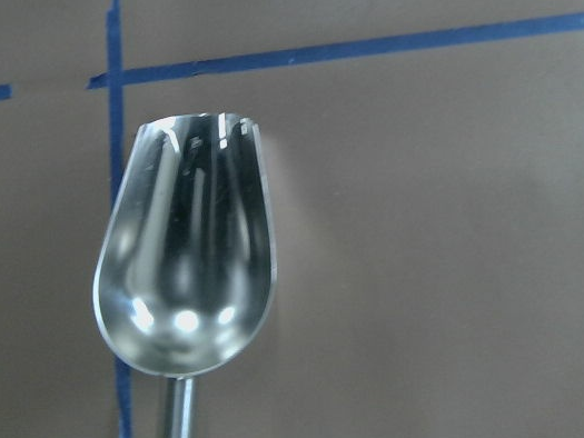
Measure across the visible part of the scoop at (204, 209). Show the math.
Physical size ≈ 15.3 cm
Opposite edges: (158, 374), (231, 113)
Size in the image = √((231 - 158)² + (374 - 113)²) = 271 px
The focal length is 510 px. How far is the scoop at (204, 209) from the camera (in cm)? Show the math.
Depth = focal length × physical size / size in the image = 510 × 15.3 / 271 = 28.8 cm
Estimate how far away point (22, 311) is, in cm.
32.5
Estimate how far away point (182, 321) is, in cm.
28.0
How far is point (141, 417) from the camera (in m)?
0.309
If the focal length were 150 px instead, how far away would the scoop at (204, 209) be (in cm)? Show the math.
Depth = focal length × physical size / size in the image = 150 × 15.3 / 271 = 8.5 cm
